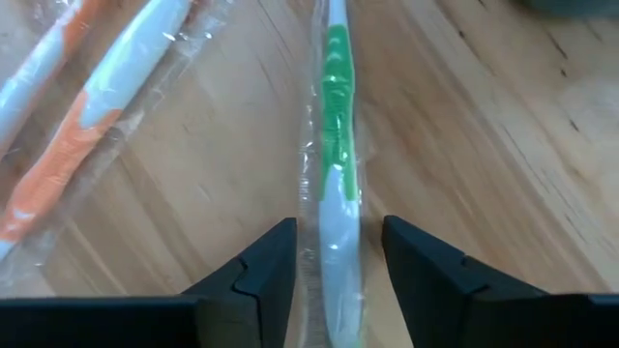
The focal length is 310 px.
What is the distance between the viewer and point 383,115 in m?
0.113

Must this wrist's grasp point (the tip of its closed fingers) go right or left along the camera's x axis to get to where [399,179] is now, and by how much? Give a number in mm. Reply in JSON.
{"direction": "right", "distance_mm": 20}

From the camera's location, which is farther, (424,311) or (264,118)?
(264,118)

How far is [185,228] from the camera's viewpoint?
0.113m

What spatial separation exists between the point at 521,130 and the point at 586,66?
3.3 centimetres

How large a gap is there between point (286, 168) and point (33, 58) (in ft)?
0.314

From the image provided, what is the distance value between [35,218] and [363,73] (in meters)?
0.129

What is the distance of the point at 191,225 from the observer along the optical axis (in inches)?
4.46

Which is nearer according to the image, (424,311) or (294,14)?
(424,311)

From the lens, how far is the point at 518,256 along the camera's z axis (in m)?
0.110

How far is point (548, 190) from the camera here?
0.111 metres

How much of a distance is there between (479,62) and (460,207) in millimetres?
53

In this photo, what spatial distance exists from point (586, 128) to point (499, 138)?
31mm

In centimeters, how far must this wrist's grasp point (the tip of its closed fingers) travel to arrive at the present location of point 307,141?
3.3

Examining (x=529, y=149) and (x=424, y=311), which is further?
(x=529, y=149)

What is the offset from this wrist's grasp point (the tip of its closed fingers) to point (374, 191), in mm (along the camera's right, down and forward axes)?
(11, -12, 3)

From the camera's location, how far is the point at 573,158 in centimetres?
11.1

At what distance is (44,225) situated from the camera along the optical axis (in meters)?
0.113

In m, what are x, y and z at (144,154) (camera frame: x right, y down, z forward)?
(-0.063, -0.007, 0.114)

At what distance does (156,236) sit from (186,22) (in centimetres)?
8.0

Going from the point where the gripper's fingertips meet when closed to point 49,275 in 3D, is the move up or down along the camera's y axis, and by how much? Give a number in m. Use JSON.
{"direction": "down", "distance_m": 0.019}

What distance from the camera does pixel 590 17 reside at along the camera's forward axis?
113mm

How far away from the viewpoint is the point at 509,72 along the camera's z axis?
0.113 metres

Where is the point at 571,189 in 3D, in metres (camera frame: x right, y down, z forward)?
(0.091, 0.006, 0.111)

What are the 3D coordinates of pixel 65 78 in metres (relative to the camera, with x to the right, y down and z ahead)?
(-0.094, -0.036, 0.116)
